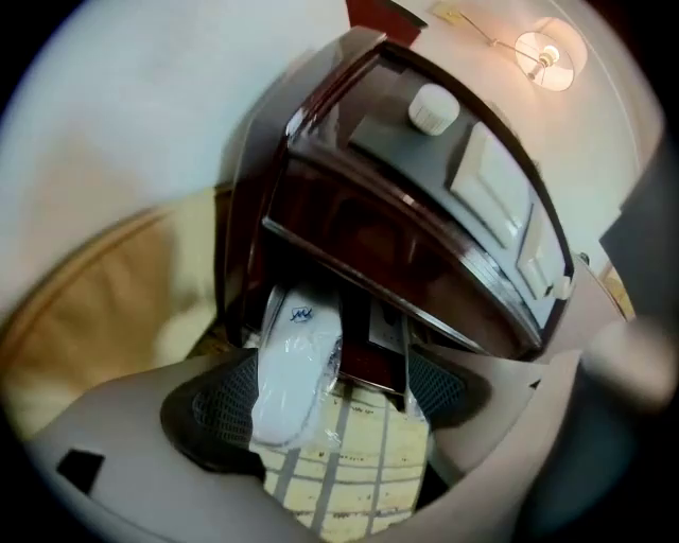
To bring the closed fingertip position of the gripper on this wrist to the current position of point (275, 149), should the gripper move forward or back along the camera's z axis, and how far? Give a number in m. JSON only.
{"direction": "back", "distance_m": 0.019}

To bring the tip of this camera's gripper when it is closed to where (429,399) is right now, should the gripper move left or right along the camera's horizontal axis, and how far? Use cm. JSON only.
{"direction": "right", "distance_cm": 3.4}

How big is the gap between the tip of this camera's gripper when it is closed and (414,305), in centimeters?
7.6

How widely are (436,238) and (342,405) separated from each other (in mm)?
392

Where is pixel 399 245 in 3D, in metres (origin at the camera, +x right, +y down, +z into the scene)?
(0.048, -0.016, 0.116)

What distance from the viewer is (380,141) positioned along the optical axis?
0.310ft

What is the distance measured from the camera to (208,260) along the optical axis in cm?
16.3

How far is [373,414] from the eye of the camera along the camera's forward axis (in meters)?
0.306

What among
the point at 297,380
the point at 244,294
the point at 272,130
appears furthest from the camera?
the point at 244,294

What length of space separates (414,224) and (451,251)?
0.038 meters

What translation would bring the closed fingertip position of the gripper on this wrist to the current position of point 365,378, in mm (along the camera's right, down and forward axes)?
(48, 153, 151)

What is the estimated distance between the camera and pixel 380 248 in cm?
12.2

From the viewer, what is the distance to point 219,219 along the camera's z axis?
0.481 ft

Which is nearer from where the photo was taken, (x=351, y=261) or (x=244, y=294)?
(x=351, y=261)

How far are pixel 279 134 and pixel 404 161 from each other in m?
0.088

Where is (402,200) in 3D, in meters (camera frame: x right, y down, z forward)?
(0.046, -0.045, 0.100)

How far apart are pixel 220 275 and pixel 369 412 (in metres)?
0.435

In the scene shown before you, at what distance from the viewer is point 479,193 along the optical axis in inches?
3.63

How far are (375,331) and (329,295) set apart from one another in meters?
0.168

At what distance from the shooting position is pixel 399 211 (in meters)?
0.102

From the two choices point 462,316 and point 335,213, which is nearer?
point 335,213

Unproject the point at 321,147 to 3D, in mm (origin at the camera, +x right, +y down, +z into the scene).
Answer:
(-9, -80, 93)

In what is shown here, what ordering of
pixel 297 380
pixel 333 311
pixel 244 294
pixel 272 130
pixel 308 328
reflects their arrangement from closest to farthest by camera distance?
pixel 272 130, pixel 297 380, pixel 244 294, pixel 308 328, pixel 333 311

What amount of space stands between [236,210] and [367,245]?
0.116 m

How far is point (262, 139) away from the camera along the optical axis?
3.52 inches

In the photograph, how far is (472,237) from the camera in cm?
10.7
